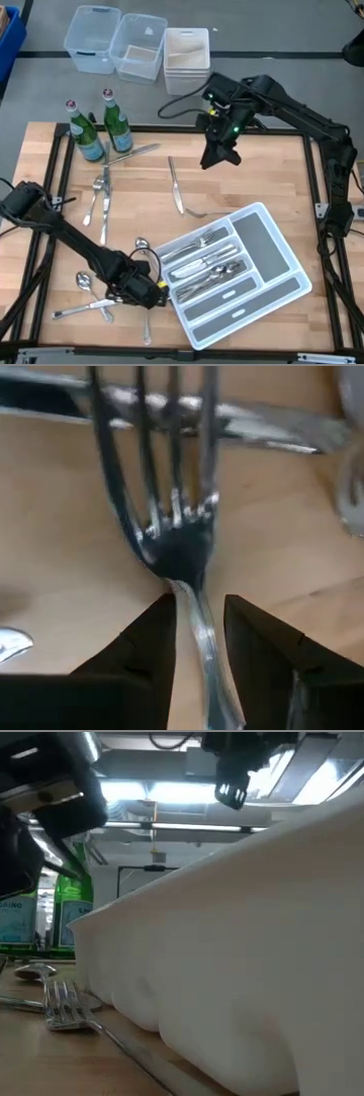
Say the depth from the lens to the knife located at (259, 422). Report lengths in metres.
0.08m.
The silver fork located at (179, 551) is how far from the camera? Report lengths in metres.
0.09m.
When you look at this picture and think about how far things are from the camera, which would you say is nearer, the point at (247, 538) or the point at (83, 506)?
The point at (83, 506).
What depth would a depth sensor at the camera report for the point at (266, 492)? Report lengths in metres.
0.10m.
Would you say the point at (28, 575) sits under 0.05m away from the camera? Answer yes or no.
No.
